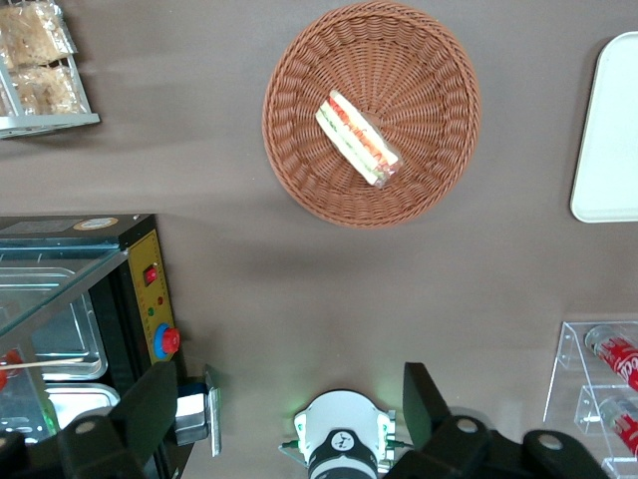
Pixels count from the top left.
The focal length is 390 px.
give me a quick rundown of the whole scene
Looking down at a grey surface with a round woven basket holding a wrapped sandwich near the top middle. There's a white tray on the right, red-labelled drinks in a clear rack at lower right, and packaged food on a light rack at upper left. A black appliance with a yellow control panel and glass front is on the left, with black gripper parts and a white rounded device along the bottom.
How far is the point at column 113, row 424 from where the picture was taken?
111 mm
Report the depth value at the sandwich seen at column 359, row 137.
493 mm
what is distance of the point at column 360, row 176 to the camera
593 mm
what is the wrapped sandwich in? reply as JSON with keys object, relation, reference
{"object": "wrapped sandwich", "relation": "in", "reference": "round woven basket"}
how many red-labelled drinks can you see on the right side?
two
